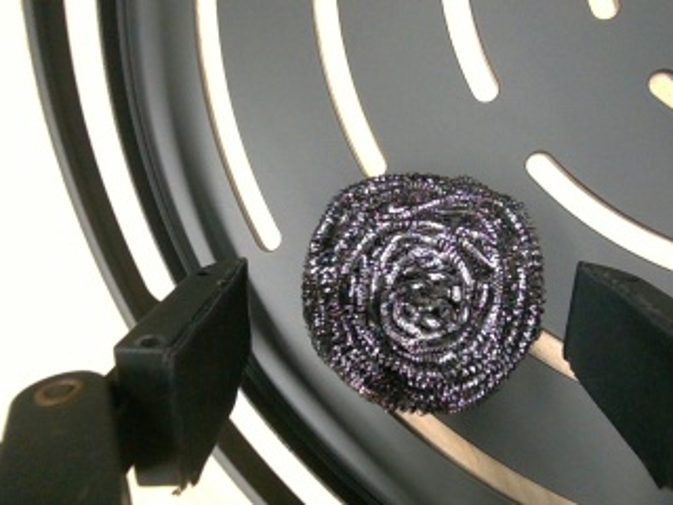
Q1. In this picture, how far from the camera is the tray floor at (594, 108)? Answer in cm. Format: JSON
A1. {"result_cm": 13.1}

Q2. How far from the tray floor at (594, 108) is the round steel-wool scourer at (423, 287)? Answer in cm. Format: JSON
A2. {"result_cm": 8.1}

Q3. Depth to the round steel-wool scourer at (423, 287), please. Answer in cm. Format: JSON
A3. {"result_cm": 10.3}

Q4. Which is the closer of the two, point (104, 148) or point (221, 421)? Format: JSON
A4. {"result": "point (221, 421)"}

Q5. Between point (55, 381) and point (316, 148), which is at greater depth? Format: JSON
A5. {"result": "point (316, 148)"}

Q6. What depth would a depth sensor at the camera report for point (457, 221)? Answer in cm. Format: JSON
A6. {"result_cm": 10.2}

